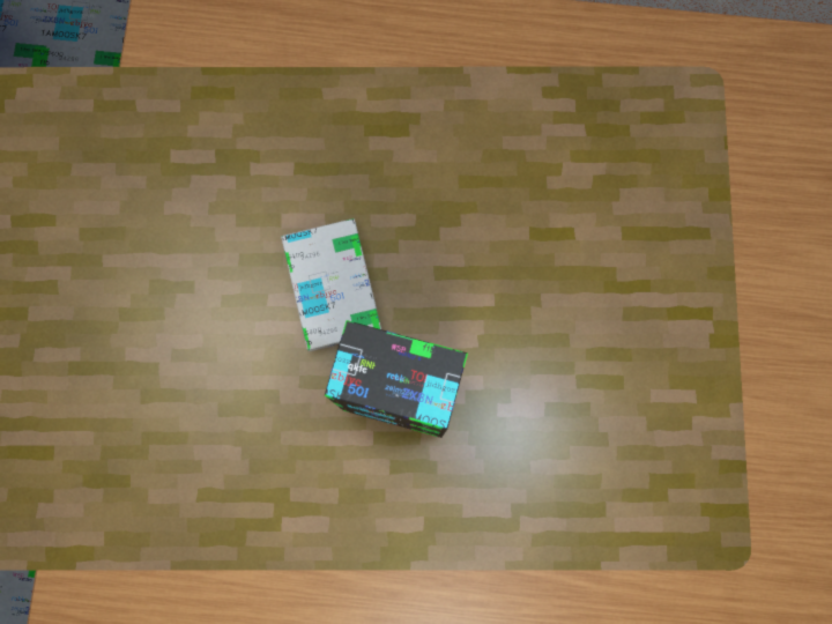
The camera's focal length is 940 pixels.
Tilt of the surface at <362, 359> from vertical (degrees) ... 90
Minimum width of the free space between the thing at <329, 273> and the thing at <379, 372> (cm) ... 0.9
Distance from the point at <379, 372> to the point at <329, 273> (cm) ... 17.7
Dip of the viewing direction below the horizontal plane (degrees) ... 80
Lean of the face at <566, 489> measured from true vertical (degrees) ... 90
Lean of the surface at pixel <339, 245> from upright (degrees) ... 90
